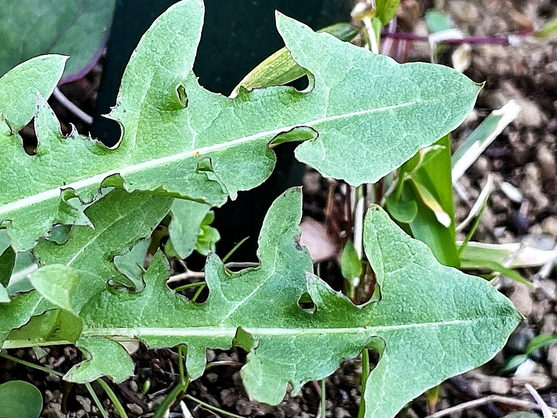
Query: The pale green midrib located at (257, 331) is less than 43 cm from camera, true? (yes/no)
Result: yes
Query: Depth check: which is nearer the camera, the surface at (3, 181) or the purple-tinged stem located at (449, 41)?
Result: surface at (3, 181)
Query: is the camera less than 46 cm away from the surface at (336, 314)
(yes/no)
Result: yes
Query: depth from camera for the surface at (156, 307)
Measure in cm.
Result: 19.8
